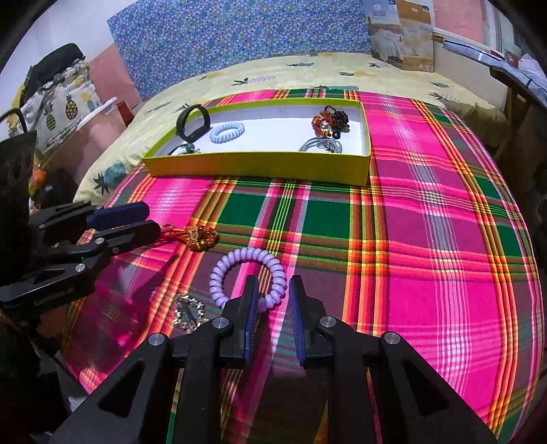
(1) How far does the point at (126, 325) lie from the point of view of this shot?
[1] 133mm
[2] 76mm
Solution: [1]
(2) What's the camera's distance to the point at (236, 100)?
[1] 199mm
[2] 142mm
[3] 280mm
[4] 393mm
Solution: [4]
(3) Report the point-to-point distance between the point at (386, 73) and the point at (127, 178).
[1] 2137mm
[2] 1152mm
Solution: [2]
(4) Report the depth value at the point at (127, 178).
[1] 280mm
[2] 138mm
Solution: [1]
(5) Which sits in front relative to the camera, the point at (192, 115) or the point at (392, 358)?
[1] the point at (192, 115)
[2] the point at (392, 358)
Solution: [2]
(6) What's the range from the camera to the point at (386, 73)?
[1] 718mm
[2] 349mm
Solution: [1]
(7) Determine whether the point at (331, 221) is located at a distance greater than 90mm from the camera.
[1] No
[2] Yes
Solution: [2]
